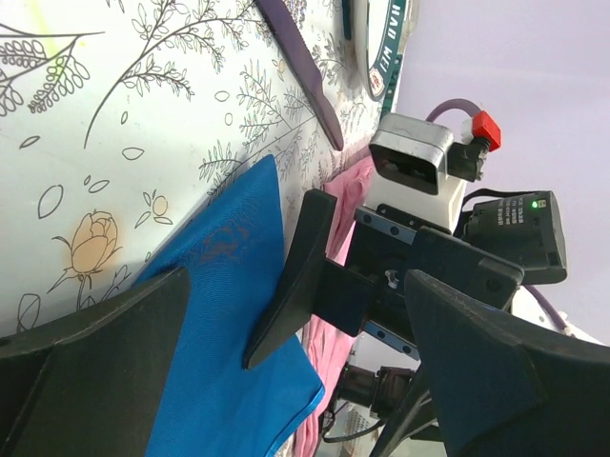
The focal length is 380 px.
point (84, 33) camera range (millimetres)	95
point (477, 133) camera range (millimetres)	204
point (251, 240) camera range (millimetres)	190
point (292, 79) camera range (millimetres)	224
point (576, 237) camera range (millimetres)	709
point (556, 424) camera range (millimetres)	63
